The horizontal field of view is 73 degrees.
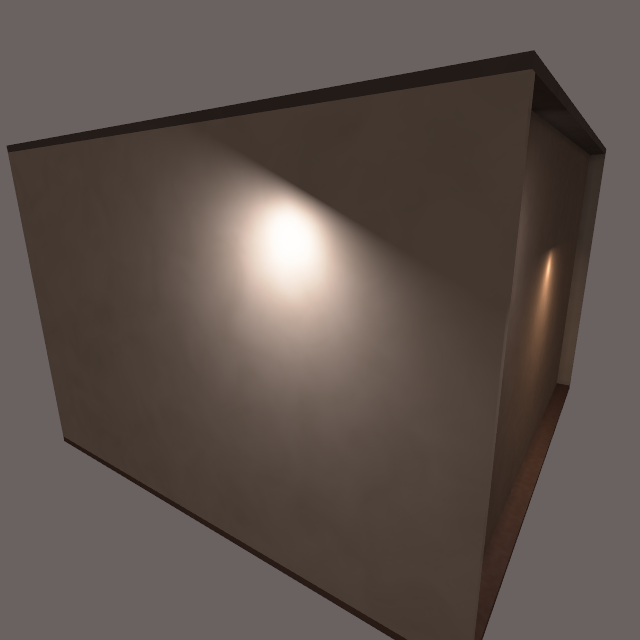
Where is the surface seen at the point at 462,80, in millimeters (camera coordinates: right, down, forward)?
(464, -780, 1422)

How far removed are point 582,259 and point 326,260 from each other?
12.581 ft

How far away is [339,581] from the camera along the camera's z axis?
91.39 inches

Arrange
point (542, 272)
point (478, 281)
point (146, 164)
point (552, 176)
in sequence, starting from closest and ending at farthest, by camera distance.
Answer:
point (478, 281)
point (146, 164)
point (552, 176)
point (542, 272)

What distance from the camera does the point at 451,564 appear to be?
1886mm

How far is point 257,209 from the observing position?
205.0 cm

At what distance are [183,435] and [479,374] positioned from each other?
201.5 centimetres

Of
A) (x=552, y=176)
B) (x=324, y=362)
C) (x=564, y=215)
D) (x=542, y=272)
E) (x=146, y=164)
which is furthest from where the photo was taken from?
(x=564, y=215)

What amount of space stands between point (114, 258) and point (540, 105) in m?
2.53

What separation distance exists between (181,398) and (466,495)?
179.7 centimetres

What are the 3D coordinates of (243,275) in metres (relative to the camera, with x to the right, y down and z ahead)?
(-0.386, -0.225, 2.203)

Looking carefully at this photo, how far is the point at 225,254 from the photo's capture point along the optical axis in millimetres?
2243

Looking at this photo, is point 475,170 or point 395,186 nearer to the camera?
point 475,170

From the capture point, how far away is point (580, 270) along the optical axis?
4.60 m

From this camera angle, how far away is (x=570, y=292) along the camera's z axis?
4705mm

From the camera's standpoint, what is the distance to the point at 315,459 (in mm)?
2213

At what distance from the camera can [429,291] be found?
1655 mm

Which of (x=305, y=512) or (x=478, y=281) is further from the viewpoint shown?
(x=305, y=512)

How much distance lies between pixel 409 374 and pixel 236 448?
4.184 feet

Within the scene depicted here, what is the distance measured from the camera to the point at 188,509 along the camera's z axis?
3.04 m

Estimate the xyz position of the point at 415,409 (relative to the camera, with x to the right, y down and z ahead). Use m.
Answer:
(0.396, 0.371, 1.810)

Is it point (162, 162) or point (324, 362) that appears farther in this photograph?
point (162, 162)

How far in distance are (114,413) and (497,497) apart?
2.78 m
